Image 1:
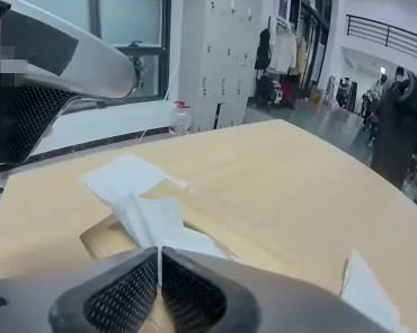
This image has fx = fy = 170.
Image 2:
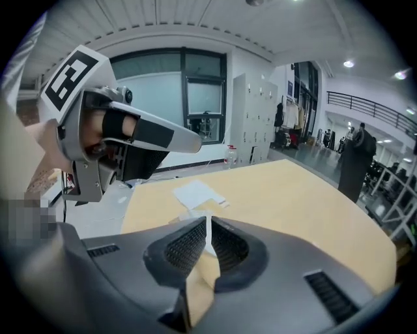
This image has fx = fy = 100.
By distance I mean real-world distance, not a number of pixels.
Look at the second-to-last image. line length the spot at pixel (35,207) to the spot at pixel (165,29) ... 2.39 metres
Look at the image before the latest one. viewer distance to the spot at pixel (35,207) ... 0.18 metres
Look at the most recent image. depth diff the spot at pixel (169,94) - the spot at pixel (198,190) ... 1.29 metres
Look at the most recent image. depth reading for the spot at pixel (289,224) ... 0.22 metres
